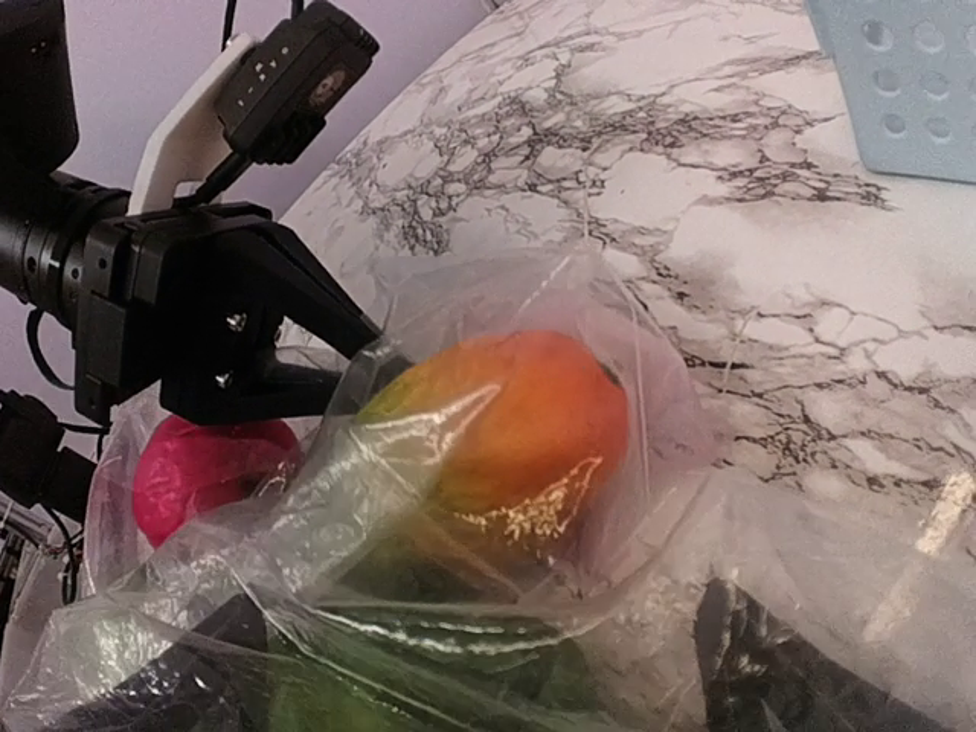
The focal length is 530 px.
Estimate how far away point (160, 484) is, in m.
0.165
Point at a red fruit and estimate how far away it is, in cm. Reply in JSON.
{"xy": [194, 468], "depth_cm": 16.8}
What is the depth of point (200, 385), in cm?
15.9
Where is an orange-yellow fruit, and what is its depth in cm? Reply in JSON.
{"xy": [529, 427], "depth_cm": 11.5}
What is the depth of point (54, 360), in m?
0.526
